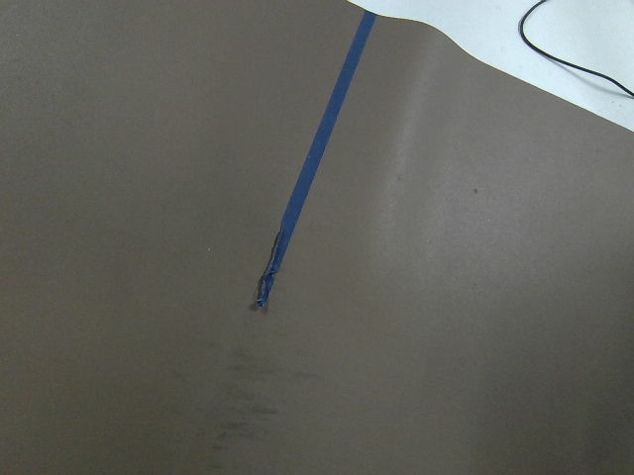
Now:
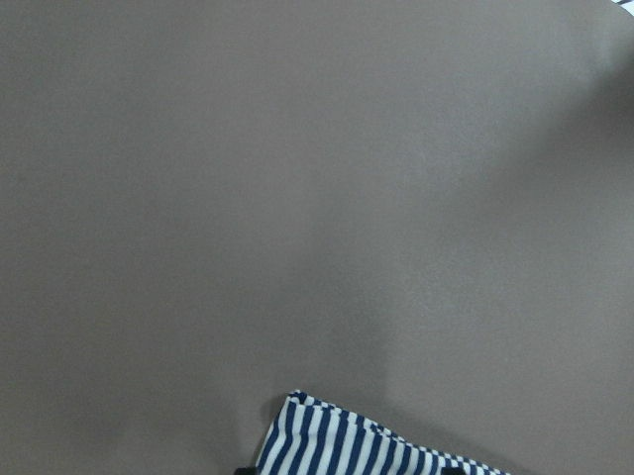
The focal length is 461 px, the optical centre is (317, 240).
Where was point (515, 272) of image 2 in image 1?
out of view
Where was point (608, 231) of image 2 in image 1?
out of view
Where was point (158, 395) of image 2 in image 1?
out of view
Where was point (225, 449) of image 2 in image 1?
out of view
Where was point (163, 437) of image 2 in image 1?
out of view
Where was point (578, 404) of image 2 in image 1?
out of view
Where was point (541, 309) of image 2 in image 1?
out of view
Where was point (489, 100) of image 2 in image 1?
out of view
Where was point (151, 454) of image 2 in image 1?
out of view
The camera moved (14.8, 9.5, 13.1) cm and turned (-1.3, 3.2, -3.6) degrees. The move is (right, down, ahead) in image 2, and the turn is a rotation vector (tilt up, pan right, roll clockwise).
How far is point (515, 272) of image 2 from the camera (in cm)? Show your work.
Same point in image 1: out of view, so can't triangulate
Estimated depth ≈ 22.2 cm
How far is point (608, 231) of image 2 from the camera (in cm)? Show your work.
Same point in image 1: out of view, so can't triangulate
Estimated depth ≈ 24.5 cm
